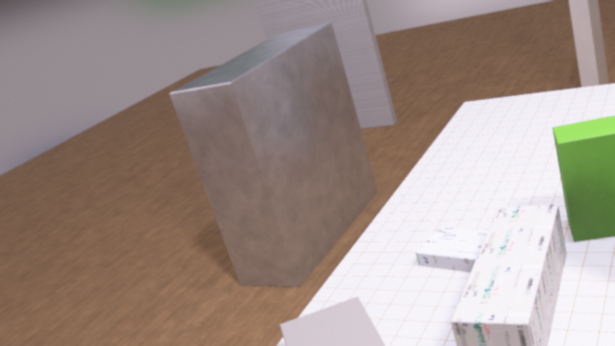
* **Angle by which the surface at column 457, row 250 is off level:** 0 deg
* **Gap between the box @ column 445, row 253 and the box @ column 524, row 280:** 0.004 m
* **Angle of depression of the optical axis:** 20 deg
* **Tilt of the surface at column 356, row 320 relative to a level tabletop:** 0 deg
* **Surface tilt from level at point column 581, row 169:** 90 deg
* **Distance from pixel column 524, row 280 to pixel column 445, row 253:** 0.142 m
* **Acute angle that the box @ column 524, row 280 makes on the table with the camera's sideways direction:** 64 deg
